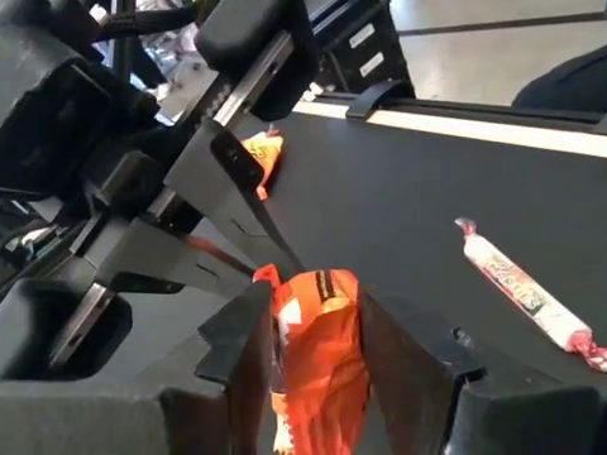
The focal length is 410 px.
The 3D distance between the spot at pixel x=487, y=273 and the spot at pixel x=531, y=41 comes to two hundred fourteen centimetres.
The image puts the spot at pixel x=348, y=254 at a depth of twenty-five centimetres.
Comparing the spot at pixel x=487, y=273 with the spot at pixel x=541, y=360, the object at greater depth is the spot at pixel x=487, y=273.
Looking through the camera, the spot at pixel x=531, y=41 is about one hundred ninety-one centimetres away.
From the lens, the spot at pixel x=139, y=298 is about thirty-two centimetres away.
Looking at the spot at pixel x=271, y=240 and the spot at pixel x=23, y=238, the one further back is the spot at pixel x=23, y=238.
